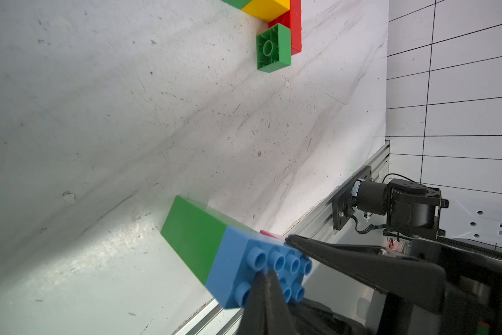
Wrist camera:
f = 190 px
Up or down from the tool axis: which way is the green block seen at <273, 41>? up
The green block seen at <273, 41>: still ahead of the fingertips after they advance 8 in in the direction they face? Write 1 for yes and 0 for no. 0
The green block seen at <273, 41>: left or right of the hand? right
